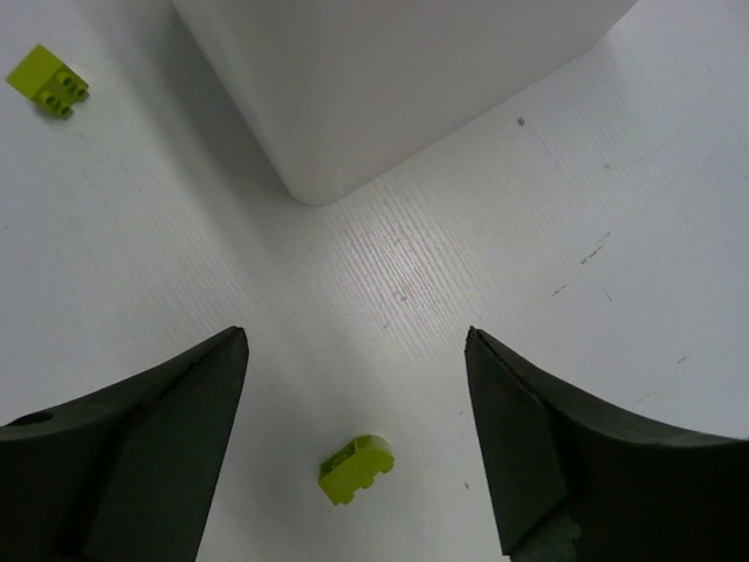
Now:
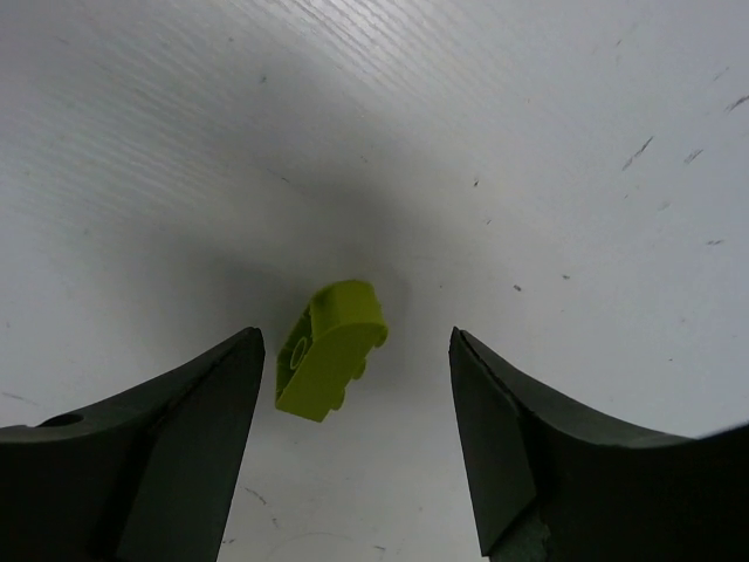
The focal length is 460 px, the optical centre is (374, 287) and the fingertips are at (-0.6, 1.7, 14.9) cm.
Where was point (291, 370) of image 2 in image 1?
[331, 469]
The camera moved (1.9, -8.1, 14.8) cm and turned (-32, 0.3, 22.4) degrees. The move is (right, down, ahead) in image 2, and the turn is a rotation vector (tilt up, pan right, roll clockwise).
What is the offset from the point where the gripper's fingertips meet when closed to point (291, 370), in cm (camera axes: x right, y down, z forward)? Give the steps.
Match in image 1: (331, 469)
Lens distortion: small
With the camera's turn undone = (331, 469) rotated by (32, -0.3, -22.4) degrees = (351, 212)
Disparity in y = 212 − 370 = -158 px
Pixels from centre = 212 − 287 = -75 px
Depth = (focal length × move down − pixels from centre × move ahead) / disparity = (460 × (-8.1) − (-75) × 14.8) / (-158) = (-3726 − (-1110)) / (-158) = -2616 / (-158) = 16.6 cm
Right of the camera = (x − centre x) × depth / focal length = (291 − 374) × 16.6 / 460 = -3.0 cm
Down from the camera = (y − centre y) × depth / focal length = (370 − 287) × 16.6 / 460 = 3.0 cm
Offset = (right, down, depth) − fingertips = (-3.0, 3.0, 16.6) − (-0.6, 1.7, 14.9) = (-2.4, 1.3, 1.7) cm
Would the fingertips close on that exact spot? no
